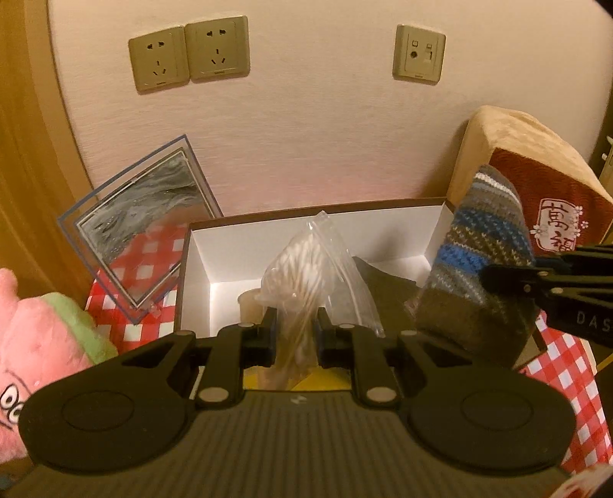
How far does the camera sit from the sock in cm? Digits only.
Answer: 15.9
What's the as-the-crow-flies distance from the spot at (284, 65) to the spot at (399, 66) in cm? Digits only.
Answer: 17.3
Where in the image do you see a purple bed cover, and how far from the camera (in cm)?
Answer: purple bed cover not found
